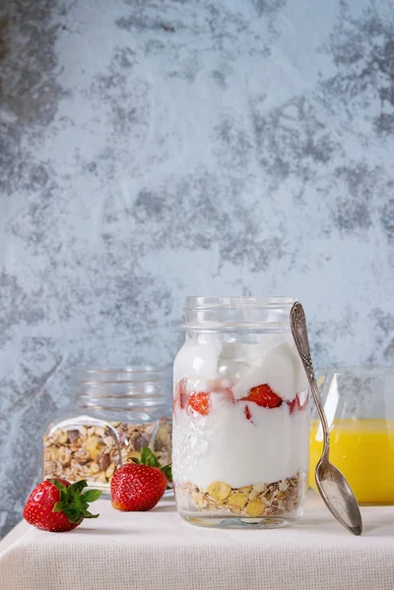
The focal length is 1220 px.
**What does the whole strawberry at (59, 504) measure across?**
29 mm

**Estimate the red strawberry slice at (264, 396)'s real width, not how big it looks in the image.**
13 mm

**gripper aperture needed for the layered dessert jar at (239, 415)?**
76 mm

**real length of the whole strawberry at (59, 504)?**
44 mm

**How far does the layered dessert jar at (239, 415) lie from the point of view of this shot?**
691 mm

